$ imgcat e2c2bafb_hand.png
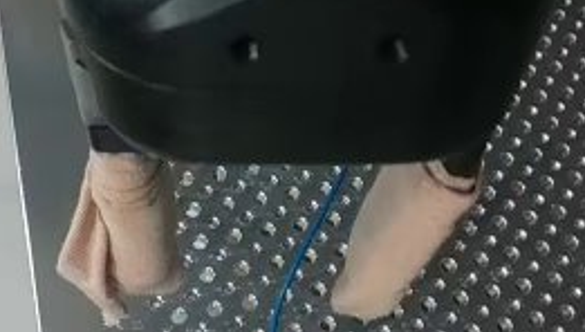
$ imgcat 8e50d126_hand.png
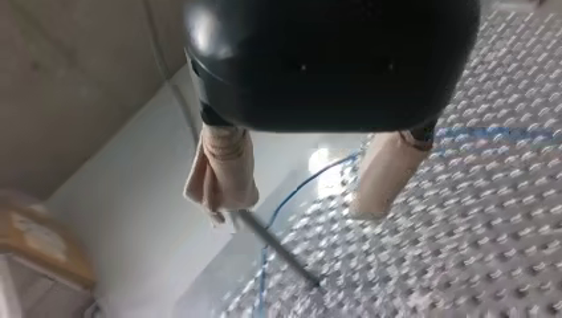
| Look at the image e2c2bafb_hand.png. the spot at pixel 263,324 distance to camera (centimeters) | 37 |
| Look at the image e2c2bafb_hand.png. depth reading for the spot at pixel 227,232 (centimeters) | 39 |
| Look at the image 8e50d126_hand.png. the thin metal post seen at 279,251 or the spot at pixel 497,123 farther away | spot at pixel 497,123 |
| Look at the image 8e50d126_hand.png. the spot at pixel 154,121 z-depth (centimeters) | 223 |
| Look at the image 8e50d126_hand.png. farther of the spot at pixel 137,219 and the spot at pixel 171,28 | spot at pixel 171,28 |
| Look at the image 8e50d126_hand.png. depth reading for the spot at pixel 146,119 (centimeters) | 229 |
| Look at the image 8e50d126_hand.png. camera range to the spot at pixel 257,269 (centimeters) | 39 |
